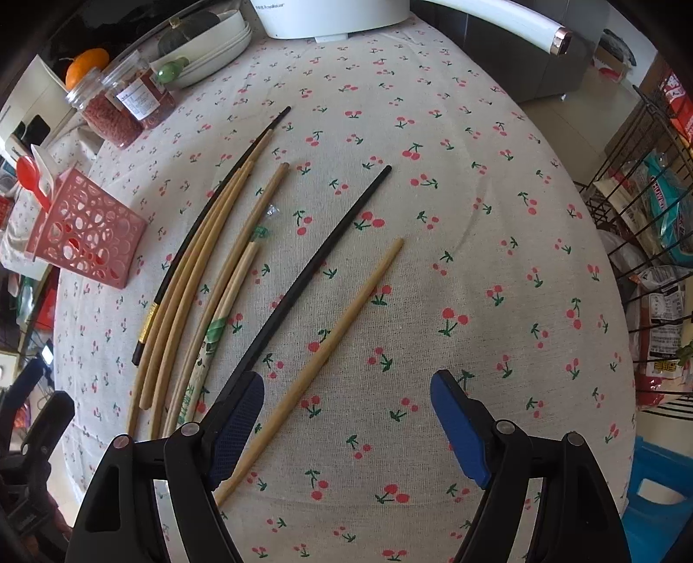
Input: Distance of point (374,528) from the lens?
Output: About 10.8 cm.
Input: Need depth of point (492,419) from the camera.
Output: About 7.6 cm.
Input: Compared to point (462,434), how much farther from the lens is point (229,490)?
Output: About 4.5 cm.
Input: Is point (564,276) in front of point (488,182), as seen from the camera?
Output: Yes.
Input: Please compute the straight-line distance between point (488,182) and point (492,419).
Output: About 14.6 cm.
Input: What is the true 3D distance from point (451,237) to point (374,528)?
Output: About 17.1 cm.
Input: Checking: how far is point (451,237) from my camera right now?
Output: About 14.2 cm.
